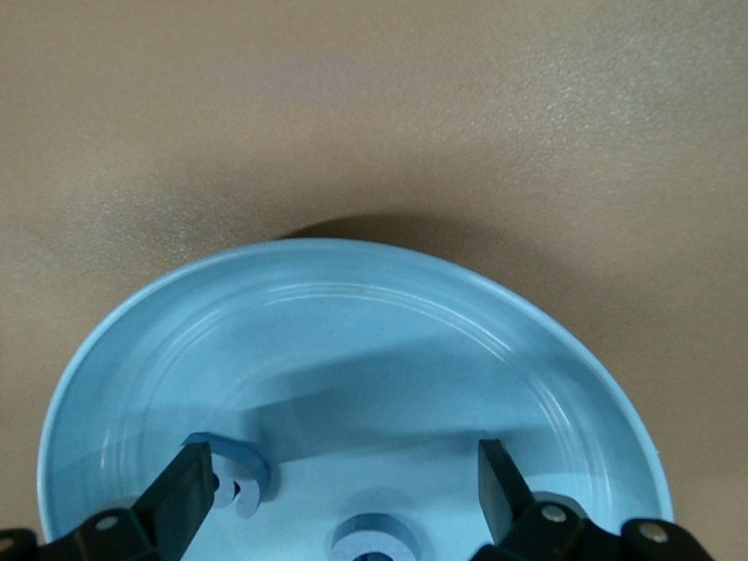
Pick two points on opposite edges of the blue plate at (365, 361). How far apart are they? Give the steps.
Actual span: about 16.8 cm
Opposite edges: (53, 400), (627, 400)
Span in the image = 627 - 53 = 574 px
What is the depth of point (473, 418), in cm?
14.9
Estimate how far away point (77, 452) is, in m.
0.15
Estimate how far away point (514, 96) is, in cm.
12.9
